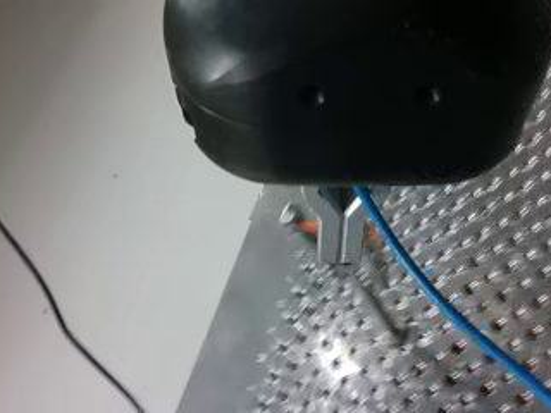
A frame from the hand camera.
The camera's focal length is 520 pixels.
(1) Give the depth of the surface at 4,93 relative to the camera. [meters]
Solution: 1.883
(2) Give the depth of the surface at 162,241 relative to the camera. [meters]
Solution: 1.346
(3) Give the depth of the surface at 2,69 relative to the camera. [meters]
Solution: 1.958
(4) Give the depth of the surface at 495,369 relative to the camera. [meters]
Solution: 0.298
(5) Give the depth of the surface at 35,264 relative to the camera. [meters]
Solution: 1.459
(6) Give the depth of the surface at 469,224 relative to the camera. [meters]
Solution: 0.346
